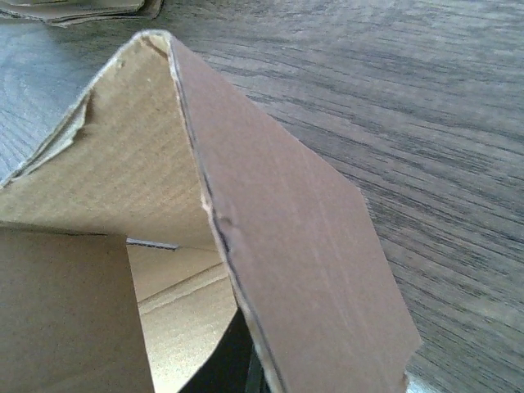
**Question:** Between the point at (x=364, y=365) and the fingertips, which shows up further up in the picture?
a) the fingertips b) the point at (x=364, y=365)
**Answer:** a)

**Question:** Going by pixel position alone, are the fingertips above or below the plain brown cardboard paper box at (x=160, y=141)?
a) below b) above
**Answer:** a)

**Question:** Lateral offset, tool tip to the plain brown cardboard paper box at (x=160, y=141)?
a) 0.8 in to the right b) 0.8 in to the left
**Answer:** b)

